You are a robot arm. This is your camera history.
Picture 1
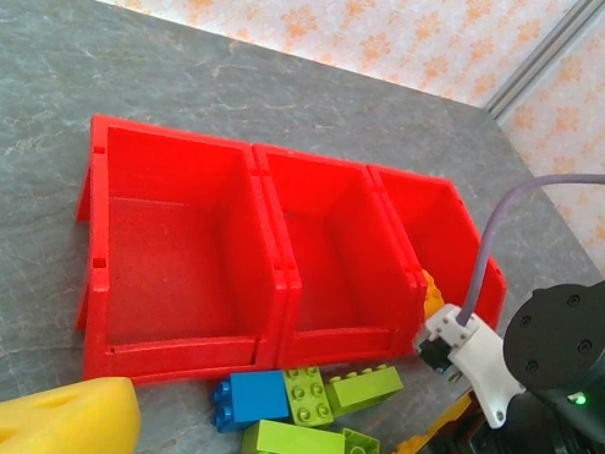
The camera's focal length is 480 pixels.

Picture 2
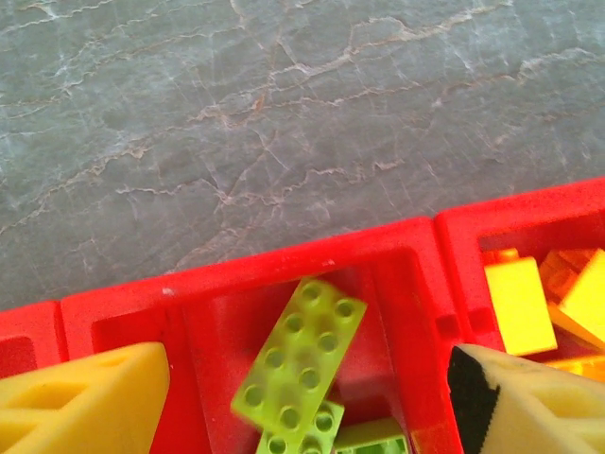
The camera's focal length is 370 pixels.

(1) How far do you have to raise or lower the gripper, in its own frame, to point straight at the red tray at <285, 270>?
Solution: 1.0 centimetres up
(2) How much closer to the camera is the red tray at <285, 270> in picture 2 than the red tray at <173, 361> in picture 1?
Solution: 18.4 centimetres
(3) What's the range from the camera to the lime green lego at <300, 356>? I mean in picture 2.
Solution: 15.5 centimetres
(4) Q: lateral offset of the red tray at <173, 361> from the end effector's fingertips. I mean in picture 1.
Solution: 12.1 centimetres left
